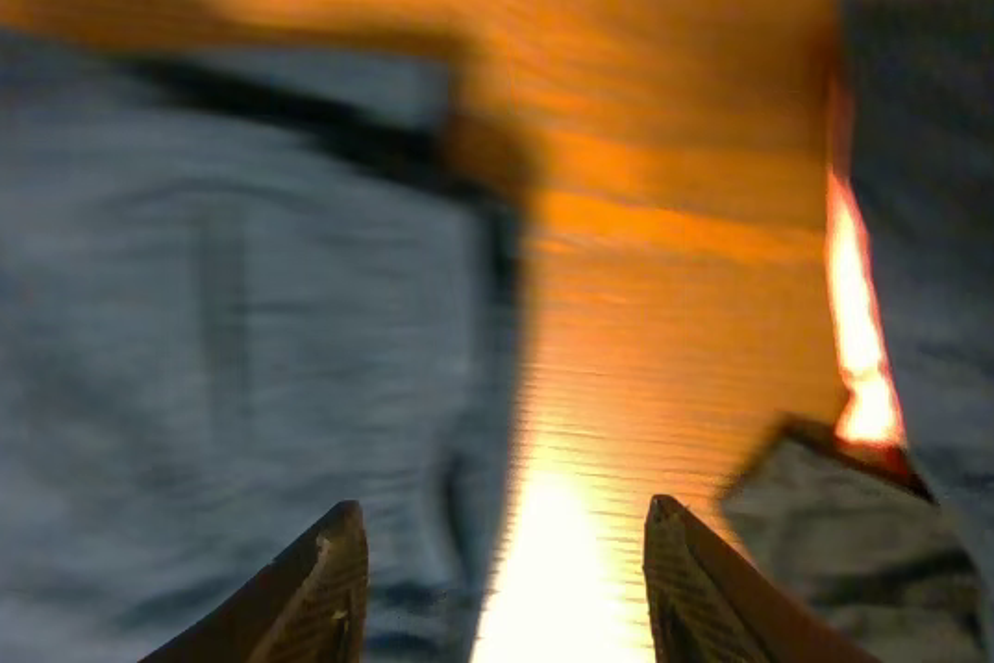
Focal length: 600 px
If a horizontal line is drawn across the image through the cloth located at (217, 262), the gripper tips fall below it.
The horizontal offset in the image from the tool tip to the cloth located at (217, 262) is 0.127m to the left.
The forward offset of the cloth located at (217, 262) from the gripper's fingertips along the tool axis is 0.180m.
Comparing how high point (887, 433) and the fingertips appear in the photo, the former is higher.
